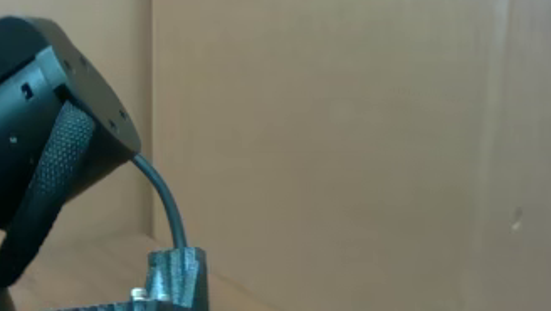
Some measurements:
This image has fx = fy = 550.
Roughly how far is the surface at (234, 41) from the surface at (378, 105) in the actual scene (centimetres)? -> 28 cm
What distance is the surface at (338, 273) from the camera at (centimetres)? -> 71 cm
Given the surface at (234, 41) and the surface at (462, 113), return the one closer to the camera. -> the surface at (462, 113)
